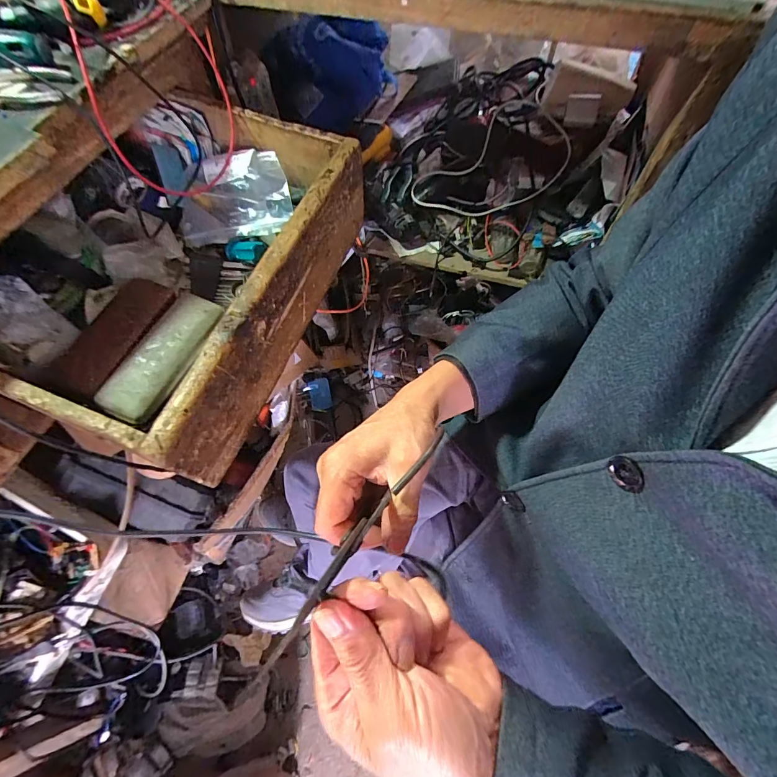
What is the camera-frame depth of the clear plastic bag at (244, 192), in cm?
48.2
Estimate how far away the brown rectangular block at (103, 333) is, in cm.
41.9
